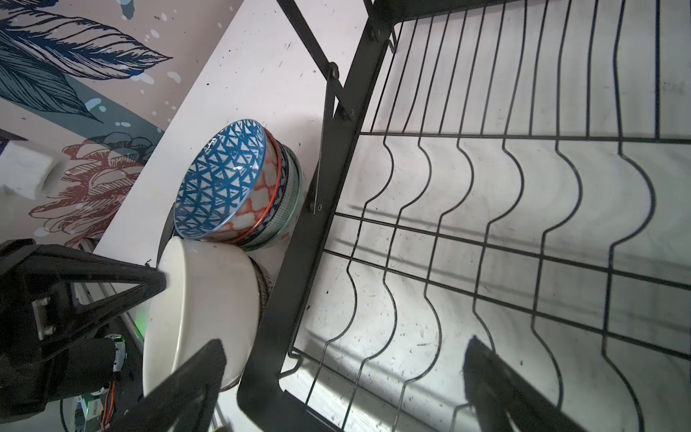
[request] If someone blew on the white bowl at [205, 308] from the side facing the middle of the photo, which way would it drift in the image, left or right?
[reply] Left
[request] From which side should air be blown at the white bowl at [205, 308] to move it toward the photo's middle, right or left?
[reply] Left
